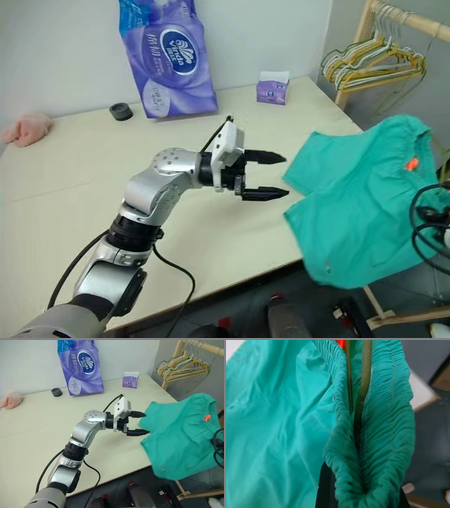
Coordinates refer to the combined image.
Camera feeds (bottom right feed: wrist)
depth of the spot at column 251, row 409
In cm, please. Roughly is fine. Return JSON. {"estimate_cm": 21}
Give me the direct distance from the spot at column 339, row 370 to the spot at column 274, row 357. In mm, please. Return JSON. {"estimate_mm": 159}
